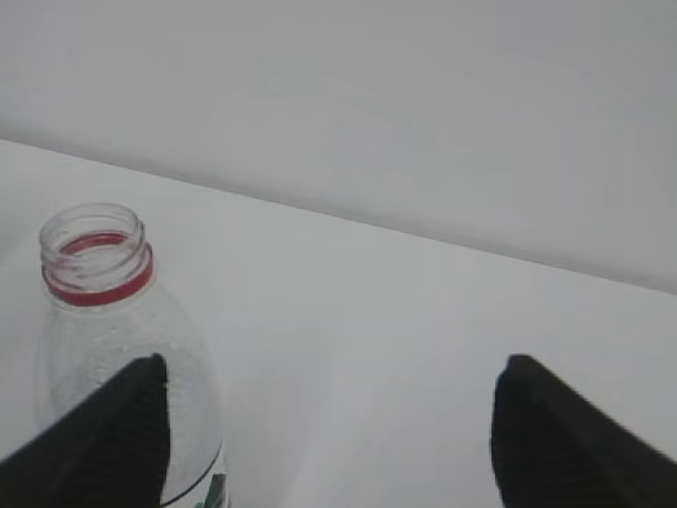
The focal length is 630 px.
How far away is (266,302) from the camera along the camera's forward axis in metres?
0.486

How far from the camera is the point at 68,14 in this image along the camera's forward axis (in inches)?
22.07

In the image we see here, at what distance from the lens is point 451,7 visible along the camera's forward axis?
0.445m

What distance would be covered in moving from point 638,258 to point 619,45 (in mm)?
179

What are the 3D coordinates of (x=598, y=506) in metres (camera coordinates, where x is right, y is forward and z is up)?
(0.033, 0.080, -0.032)

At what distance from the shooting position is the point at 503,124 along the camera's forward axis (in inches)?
19.09

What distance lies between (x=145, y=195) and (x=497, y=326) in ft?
1.129

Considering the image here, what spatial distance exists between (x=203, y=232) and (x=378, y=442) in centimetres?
25.7

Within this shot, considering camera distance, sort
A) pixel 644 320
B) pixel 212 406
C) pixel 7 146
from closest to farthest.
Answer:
pixel 212 406, pixel 644 320, pixel 7 146

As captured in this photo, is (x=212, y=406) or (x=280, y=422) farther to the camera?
(x=280, y=422)

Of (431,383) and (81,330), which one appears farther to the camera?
(431,383)

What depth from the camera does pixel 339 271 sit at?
51.7 cm

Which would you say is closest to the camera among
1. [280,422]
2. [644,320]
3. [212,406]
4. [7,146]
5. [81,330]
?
[81,330]

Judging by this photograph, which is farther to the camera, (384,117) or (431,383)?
(384,117)

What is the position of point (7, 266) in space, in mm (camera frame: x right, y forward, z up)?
(-267, 513, -10)

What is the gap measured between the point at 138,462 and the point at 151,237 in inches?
18.33

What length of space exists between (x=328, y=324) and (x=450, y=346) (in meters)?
0.090

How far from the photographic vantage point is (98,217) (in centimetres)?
19.7

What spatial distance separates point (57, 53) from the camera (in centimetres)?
59.1

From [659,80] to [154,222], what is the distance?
0.414 meters

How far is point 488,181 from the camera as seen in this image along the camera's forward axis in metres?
0.519

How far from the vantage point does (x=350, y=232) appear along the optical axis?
56.0 cm

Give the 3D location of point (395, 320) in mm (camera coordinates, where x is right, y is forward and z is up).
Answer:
(43, 474, -50)
